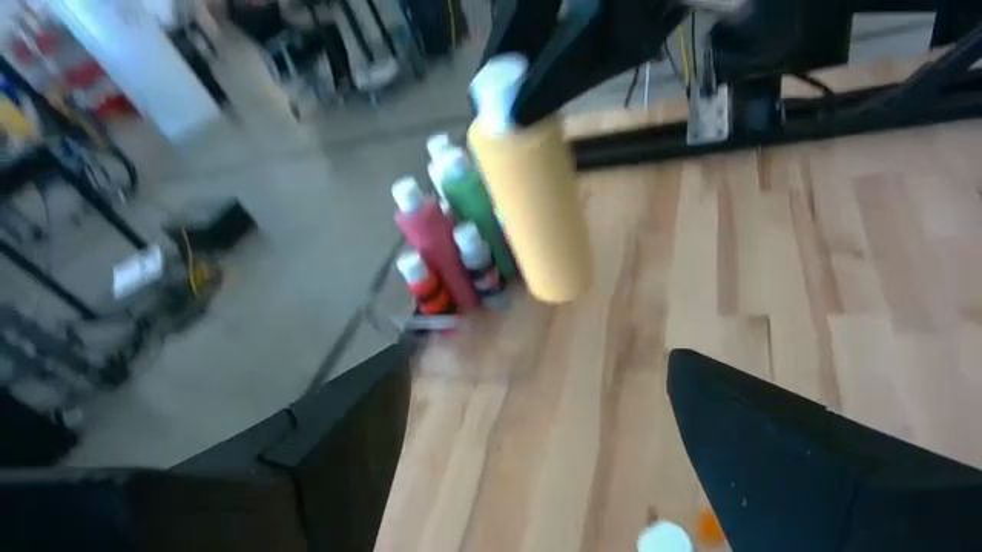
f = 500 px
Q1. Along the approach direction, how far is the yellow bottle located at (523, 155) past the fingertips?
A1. The yellow bottle located at (523, 155): 160 millimeters.

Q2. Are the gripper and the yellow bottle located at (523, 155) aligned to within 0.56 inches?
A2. nope

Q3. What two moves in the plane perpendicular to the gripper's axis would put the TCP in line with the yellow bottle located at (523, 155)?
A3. Move 4 millimeters right and 29 millimeters up.

